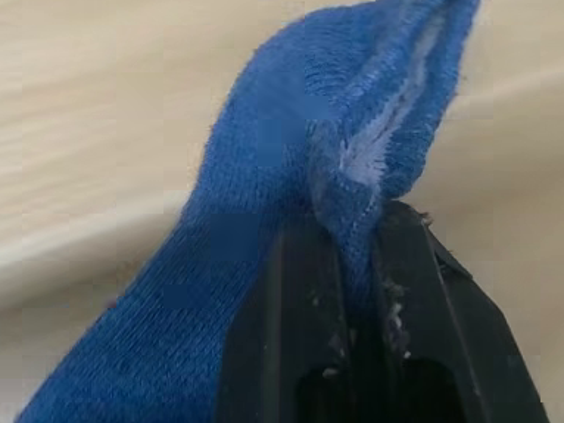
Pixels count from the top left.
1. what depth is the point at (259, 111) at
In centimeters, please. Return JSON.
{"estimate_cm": 11.2}
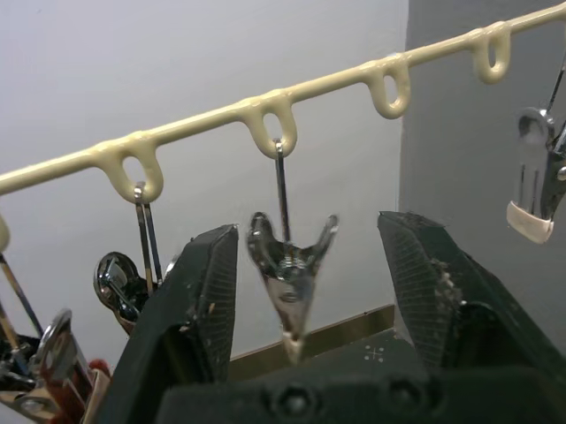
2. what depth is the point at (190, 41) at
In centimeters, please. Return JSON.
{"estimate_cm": 67.7}
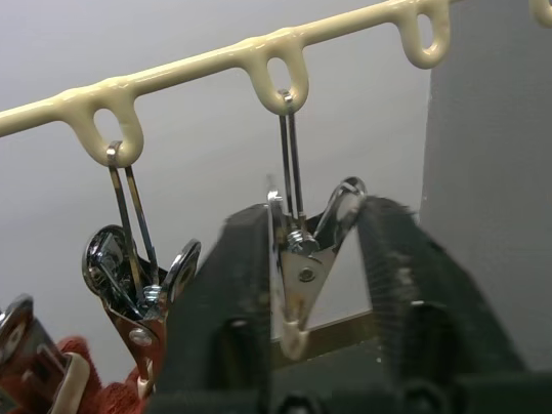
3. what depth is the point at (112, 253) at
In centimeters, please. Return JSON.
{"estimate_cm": 14.6}
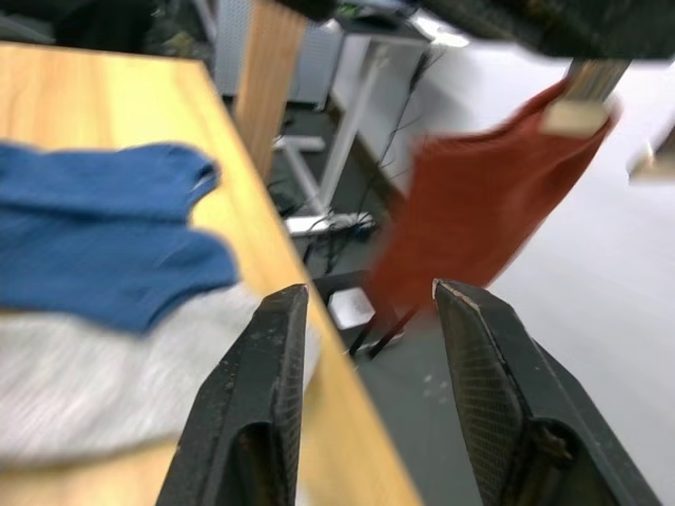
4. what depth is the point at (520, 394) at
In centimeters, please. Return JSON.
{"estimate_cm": 6.1}
